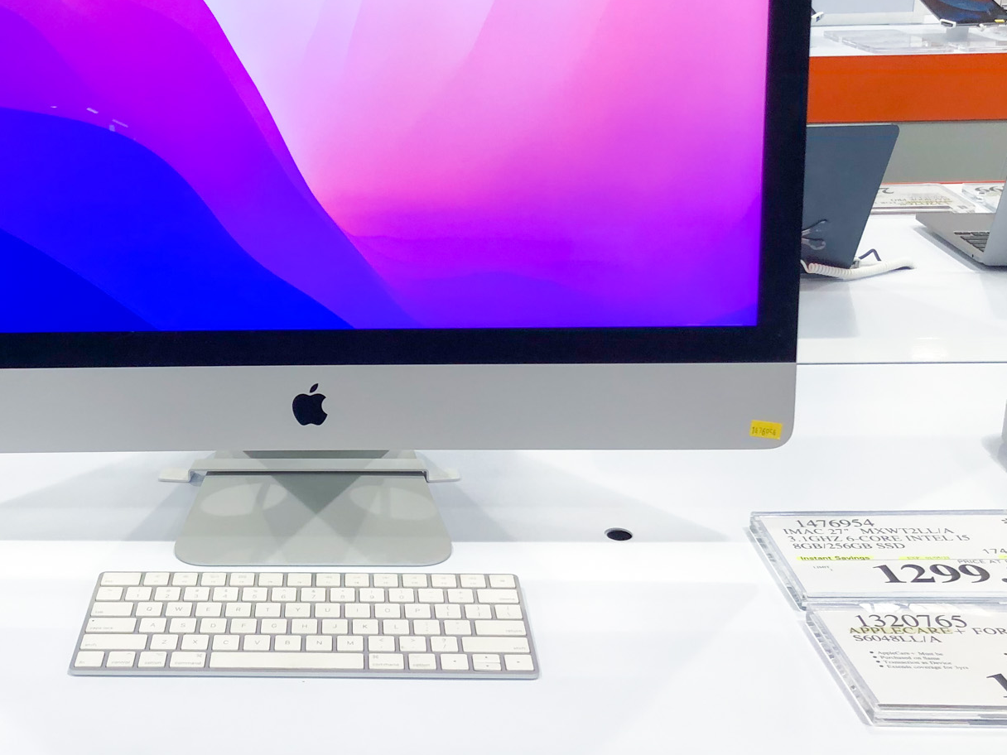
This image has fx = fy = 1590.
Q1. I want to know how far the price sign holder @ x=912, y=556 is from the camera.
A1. Its depth is about 104.2cm.

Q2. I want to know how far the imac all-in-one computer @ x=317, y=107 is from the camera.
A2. Its depth is about 100.5cm.

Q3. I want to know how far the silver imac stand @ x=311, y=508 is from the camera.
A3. Its depth is about 112.2cm.

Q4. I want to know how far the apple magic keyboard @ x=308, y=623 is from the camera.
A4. Its depth is about 98.8cm.

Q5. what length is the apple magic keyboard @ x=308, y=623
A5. around 27.6cm

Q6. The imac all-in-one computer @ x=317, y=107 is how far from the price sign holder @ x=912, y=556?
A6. My estimate is 48.9cm.

